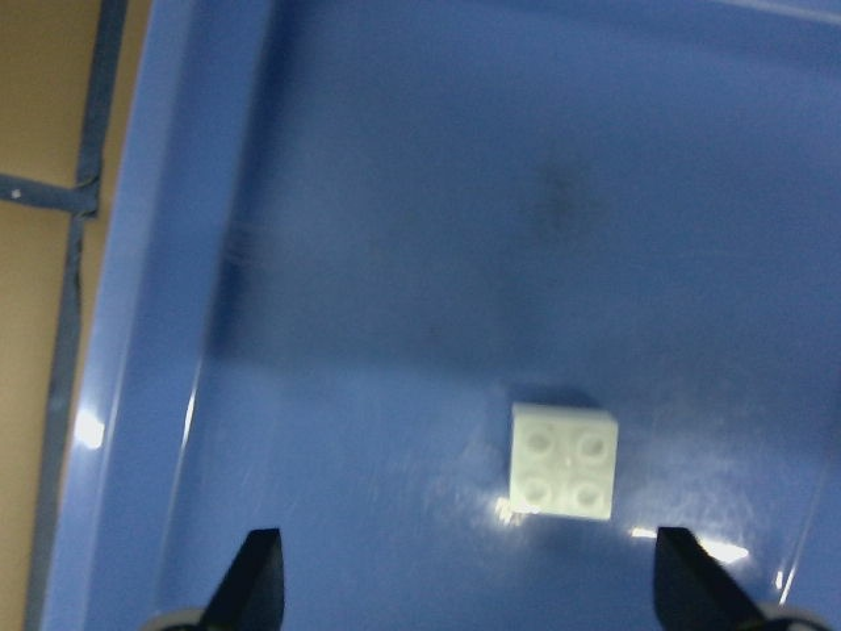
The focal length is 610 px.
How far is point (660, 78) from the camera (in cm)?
21.4
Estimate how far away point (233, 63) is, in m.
0.213
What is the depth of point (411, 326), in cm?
23.7
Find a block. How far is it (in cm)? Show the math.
Pixel: (561, 446)
Opposite edges: (511, 457), (614, 466)
Size in pixels = √((614 - 511)² + (466 - 457)²) = 103 px
Actual size ≈ 3.6 cm
Depth = focal length × actual size / size in pixels = 610 × 3.6 / 103 = 21.3 cm
